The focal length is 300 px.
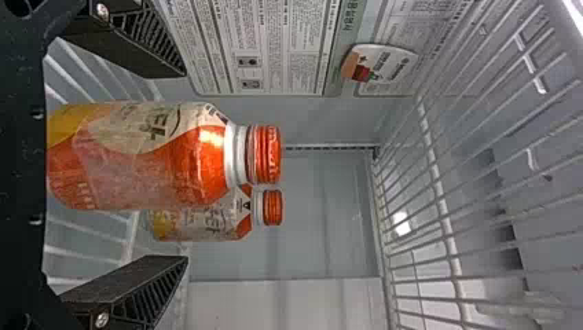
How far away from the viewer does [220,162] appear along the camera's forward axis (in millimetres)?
168

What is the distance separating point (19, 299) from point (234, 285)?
1.179 feet

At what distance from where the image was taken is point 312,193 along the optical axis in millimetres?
468

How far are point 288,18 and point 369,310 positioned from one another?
0.362 m

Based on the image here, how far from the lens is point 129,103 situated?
173 mm

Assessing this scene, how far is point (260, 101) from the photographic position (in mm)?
351

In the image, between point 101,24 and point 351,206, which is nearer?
point 101,24

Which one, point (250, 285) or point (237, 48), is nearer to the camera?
point (237, 48)

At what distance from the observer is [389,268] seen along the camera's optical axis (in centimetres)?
39.7

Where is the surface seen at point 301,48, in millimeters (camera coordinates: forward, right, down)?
(276, 5, -106)

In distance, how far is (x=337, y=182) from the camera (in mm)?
474

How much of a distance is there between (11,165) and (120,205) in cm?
11.1

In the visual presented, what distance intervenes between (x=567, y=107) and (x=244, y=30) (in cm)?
38.6

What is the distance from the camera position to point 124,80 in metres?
0.265

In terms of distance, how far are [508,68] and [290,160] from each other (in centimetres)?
33.6

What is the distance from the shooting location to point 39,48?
76mm

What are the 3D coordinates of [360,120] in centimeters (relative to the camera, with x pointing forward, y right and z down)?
(39.5, 8.6, -5.7)

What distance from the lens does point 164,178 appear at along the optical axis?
156 millimetres

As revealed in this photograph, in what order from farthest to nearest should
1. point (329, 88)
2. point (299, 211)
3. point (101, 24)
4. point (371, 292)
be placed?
point (299, 211)
point (371, 292)
point (329, 88)
point (101, 24)

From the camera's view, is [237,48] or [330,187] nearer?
[237,48]

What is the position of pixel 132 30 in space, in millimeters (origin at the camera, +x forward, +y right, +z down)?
(134, -74, -60)

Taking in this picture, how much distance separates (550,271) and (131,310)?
0.690 feet

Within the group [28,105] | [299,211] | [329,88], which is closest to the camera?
[28,105]
